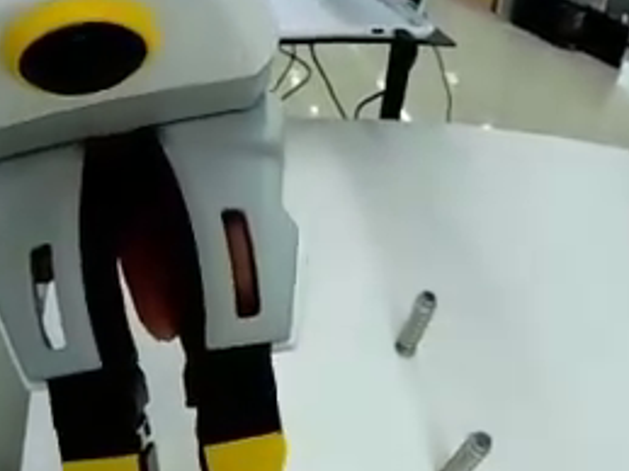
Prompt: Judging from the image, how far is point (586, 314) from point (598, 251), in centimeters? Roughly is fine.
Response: about 12 centimetres

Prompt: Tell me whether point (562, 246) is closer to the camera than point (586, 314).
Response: no

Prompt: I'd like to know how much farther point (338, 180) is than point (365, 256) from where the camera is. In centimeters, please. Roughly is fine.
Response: about 8 centimetres

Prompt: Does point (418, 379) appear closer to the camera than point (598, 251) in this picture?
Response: yes

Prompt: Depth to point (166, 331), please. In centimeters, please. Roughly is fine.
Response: about 15 centimetres

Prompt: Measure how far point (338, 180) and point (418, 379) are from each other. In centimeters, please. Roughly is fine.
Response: about 24 centimetres

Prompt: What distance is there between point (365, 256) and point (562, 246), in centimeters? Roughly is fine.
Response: about 23 centimetres

